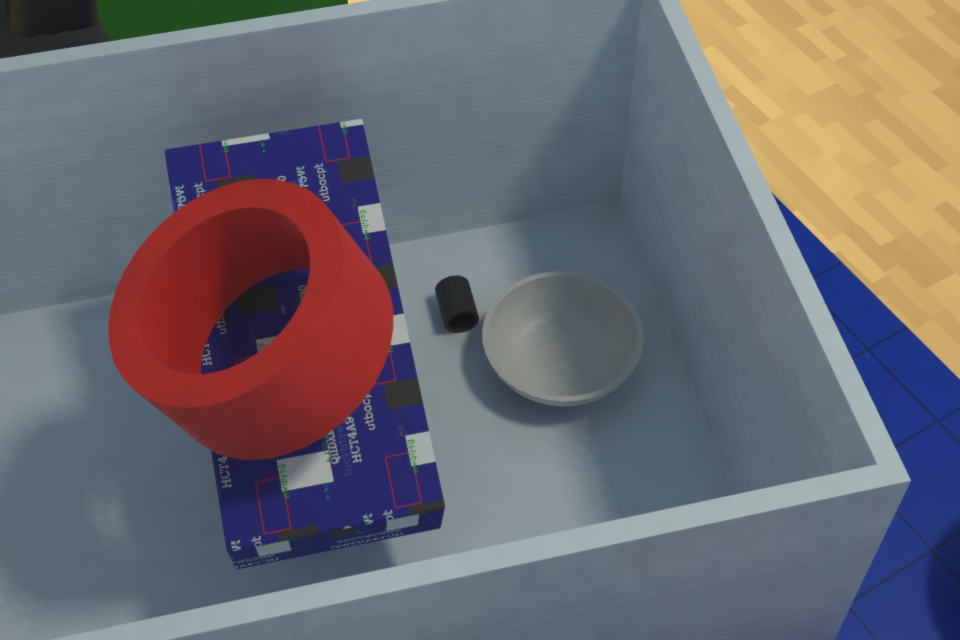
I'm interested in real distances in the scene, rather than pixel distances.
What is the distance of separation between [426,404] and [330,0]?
2.367 feet

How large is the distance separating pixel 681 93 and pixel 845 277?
0.184 metres

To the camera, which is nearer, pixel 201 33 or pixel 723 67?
pixel 201 33

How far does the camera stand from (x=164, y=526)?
26.02 inches

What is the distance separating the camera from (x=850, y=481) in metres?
0.481

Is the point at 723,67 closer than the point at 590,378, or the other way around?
the point at 590,378

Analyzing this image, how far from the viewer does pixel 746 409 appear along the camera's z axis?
2.042 feet

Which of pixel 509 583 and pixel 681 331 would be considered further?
pixel 681 331

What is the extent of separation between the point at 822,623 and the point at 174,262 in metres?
0.310

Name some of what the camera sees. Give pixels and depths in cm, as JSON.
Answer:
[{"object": "cap", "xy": [456, 304], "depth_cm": 71.7}]

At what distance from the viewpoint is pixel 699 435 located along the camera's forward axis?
68.9cm

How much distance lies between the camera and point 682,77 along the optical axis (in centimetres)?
62.4

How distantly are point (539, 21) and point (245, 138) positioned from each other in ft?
0.505

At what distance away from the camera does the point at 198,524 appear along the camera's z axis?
0.661 meters

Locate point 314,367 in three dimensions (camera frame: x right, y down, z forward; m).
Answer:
(-0.062, 0.018, 0.511)

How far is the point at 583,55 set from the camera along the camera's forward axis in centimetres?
68.6

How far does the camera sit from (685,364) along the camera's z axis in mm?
710

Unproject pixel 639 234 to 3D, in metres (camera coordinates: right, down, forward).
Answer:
(0.088, -0.047, 0.753)
